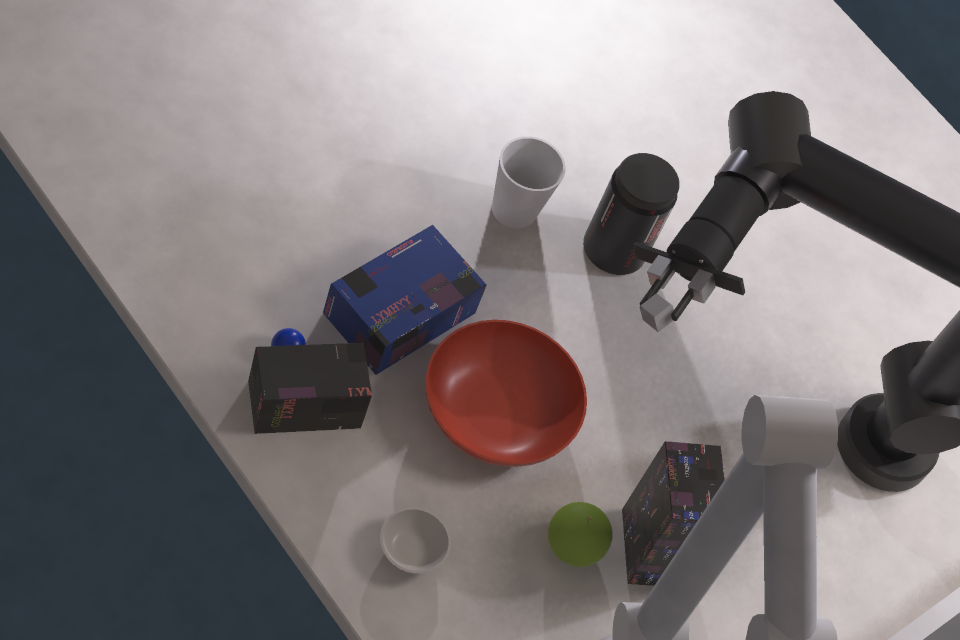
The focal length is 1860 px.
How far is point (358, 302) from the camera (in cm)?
211.9
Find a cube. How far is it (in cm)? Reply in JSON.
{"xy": [657, 312], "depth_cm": 197.6}
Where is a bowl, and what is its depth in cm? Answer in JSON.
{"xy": [505, 393], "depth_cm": 216.9}
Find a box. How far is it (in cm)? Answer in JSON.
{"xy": [404, 298], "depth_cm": 213.5}
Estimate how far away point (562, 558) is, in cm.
204.3
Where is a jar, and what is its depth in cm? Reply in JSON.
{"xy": [631, 212], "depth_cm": 218.8}
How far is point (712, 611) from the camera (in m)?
2.082
